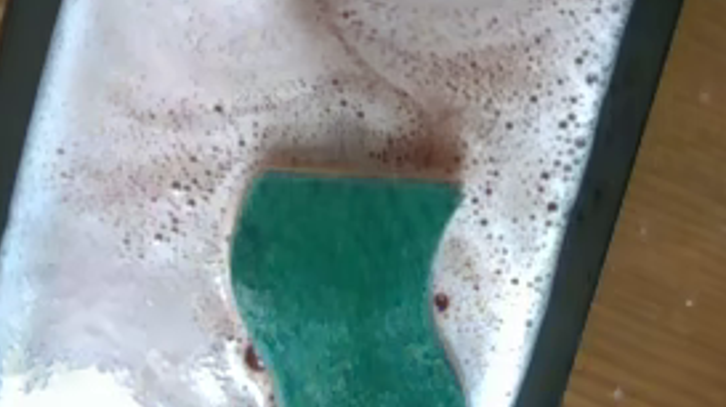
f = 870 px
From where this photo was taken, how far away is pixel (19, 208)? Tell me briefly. Around 27 centimetres.
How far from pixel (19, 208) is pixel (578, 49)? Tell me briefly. Looks like 18 centimetres.
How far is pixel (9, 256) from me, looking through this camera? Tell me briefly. 28 centimetres from the camera.
